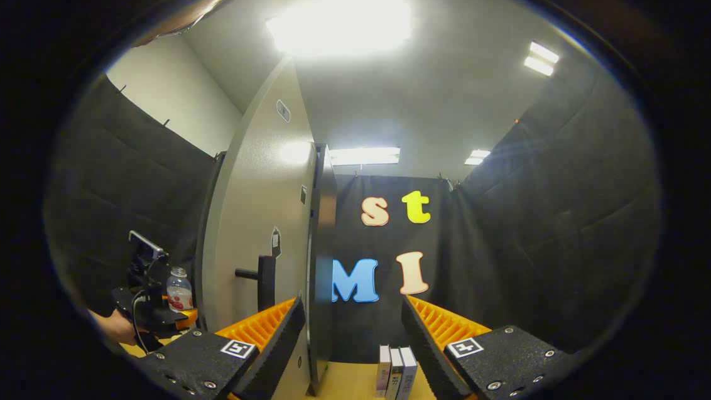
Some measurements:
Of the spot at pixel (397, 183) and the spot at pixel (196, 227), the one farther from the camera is the spot at pixel (397, 183).
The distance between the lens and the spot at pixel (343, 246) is 1092 millimetres.
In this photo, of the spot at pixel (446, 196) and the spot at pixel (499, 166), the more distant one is the spot at pixel (446, 196).
